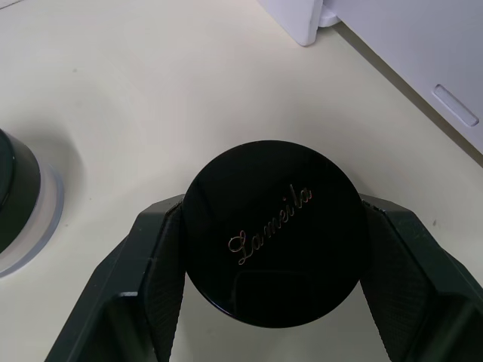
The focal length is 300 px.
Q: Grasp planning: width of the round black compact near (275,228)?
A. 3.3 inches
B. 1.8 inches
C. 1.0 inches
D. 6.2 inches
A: B
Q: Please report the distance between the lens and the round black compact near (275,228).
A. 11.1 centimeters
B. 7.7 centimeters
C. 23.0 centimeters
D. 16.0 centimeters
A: B
